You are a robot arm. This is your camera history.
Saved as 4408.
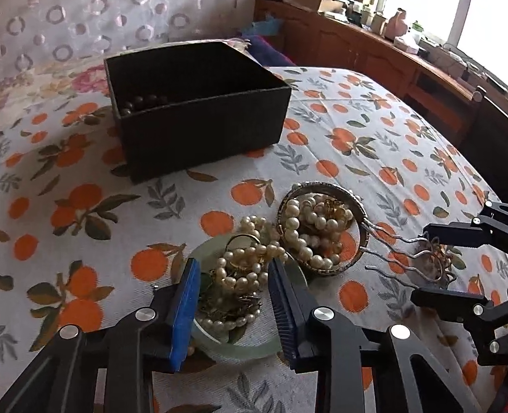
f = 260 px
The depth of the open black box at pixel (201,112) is 155 mm.
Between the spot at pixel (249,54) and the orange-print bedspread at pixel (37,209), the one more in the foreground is the orange-print bedspread at pixel (37,209).
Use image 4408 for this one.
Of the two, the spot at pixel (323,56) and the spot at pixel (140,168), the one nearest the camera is the spot at pixel (140,168).
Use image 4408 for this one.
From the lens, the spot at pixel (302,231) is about 160 mm away.
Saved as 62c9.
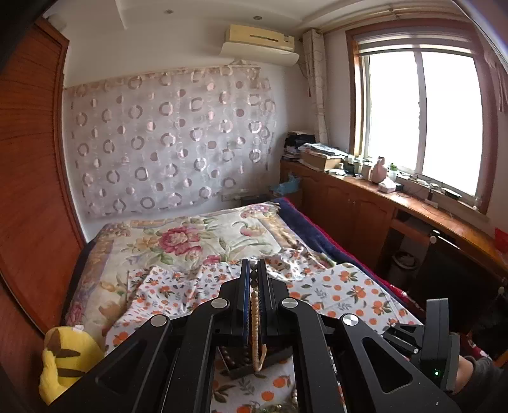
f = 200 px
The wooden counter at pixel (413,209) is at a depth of 968 mm.
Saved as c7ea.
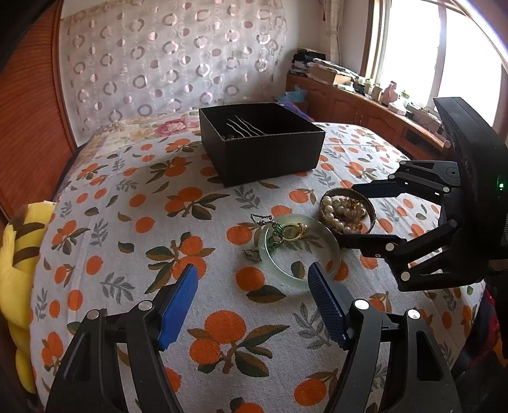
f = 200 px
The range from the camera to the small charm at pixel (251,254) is 157 mm.
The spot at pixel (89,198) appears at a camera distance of 190 mm.
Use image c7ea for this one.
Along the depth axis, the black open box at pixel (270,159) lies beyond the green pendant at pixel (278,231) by 45 mm.
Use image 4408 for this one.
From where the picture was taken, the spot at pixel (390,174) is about 228 mm away.
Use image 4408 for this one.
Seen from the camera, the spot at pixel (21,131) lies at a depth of 191 mm.
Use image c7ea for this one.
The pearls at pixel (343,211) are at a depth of 176 mm.
